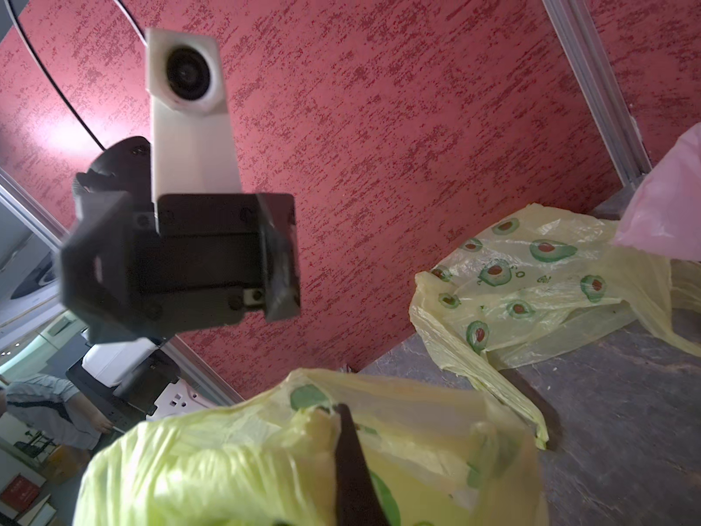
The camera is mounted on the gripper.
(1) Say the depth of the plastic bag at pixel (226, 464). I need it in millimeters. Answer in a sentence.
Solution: The estimated depth of the plastic bag at pixel (226, 464) from the camera is 62 millimeters.
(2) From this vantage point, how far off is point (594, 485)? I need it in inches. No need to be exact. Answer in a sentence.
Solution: Seen from the camera, point (594, 485) lies at a depth of 13 inches.
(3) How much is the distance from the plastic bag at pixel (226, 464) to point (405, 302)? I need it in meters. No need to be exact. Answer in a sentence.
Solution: The Euclidean distance from the plastic bag at pixel (226, 464) to point (405, 302) measures 0.68 meters.
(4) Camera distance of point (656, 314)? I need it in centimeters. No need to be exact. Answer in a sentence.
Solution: Point (656, 314) appears at a camera distance of 36 centimeters.
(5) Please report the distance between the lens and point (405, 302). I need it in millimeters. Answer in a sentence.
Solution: The distance from the camera to point (405, 302) is 718 millimeters.
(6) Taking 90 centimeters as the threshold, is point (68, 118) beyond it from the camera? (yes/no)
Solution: No.
